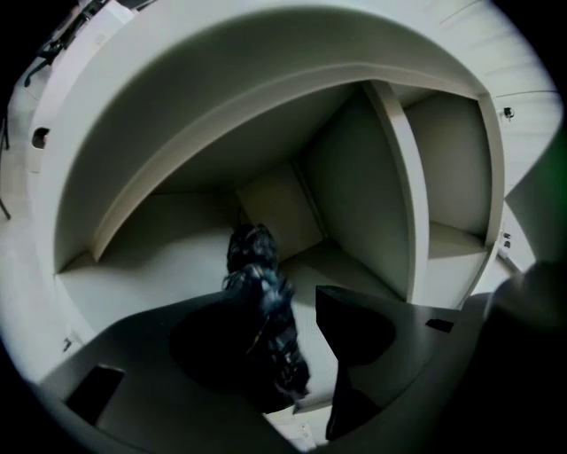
> How far does the camera sit from the spot at (298,301) (meters)? Number only.
0.275
> What's the distance from my viewpoint to the spot at (349,266) (meters)? Number only.
0.287
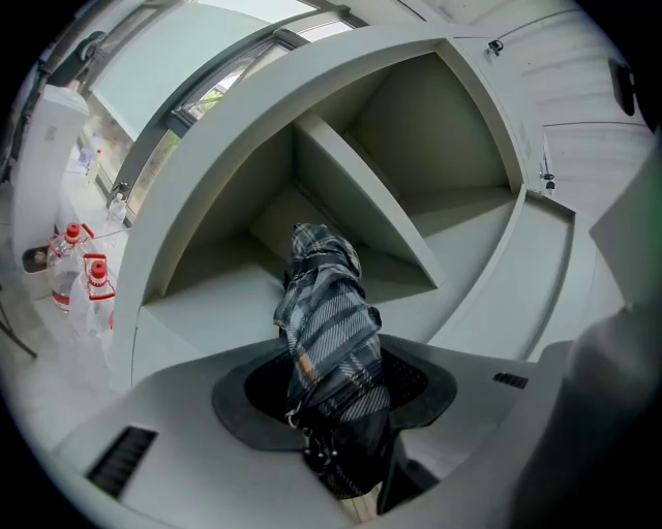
> How far does the camera sit from the umbrella at (329,332) (meters)? Number only.
0.071
> What's the distance from my viewpoint to the spot at (461,204) (meters)? Number only.
0.257
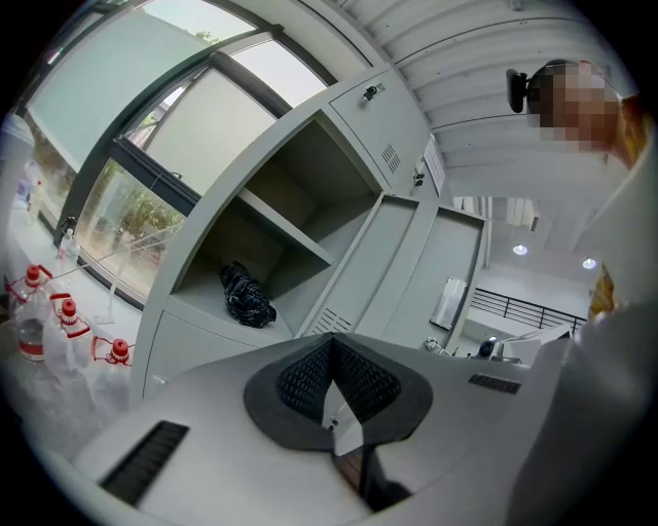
> How far does the camera sit from the open locker at (307,175) (meters)? Number only.
0.514
> What's the distance from my viewpoint to the spot at (374,235) (meters)? Number only.
0.352
